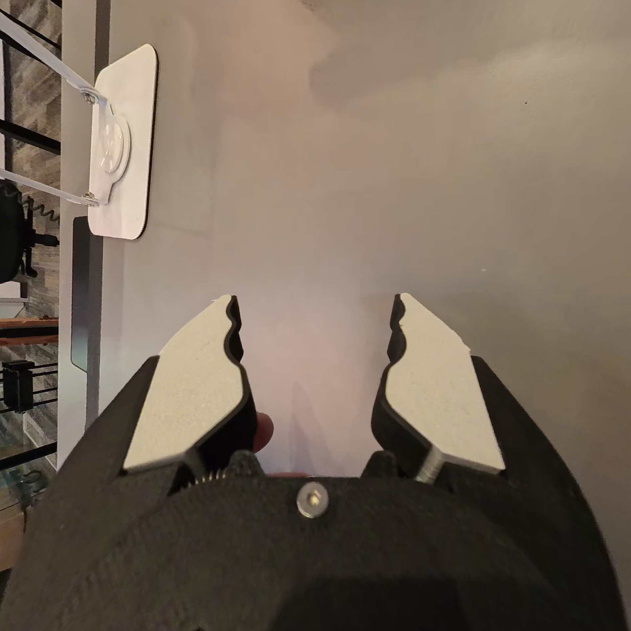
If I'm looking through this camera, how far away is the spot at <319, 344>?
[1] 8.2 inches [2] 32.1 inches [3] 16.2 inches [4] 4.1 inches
1
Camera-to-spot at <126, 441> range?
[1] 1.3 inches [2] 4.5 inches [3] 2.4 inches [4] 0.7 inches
3
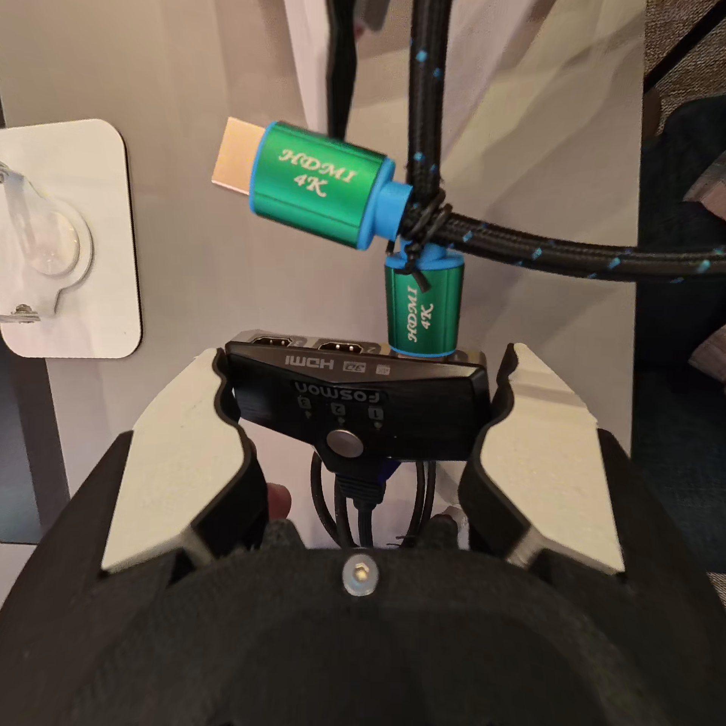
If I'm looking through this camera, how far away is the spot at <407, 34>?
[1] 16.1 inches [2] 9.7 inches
2
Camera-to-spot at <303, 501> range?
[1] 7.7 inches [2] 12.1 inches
2
